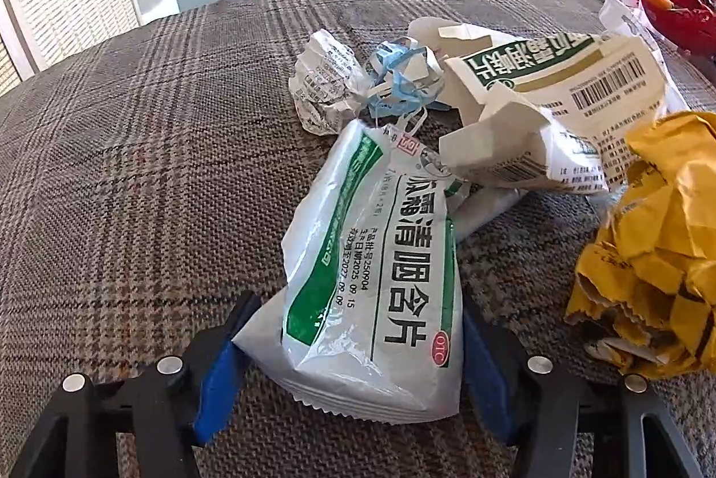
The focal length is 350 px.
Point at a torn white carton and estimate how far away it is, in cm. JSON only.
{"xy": [555, 89], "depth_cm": 12.1}
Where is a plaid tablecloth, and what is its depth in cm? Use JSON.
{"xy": [98, 180], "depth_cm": 16.3}
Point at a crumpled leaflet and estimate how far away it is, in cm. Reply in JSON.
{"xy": [324, 83], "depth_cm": 16.0}
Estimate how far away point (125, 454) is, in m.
0.083
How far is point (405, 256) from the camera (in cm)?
10.4
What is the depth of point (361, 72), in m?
0.166
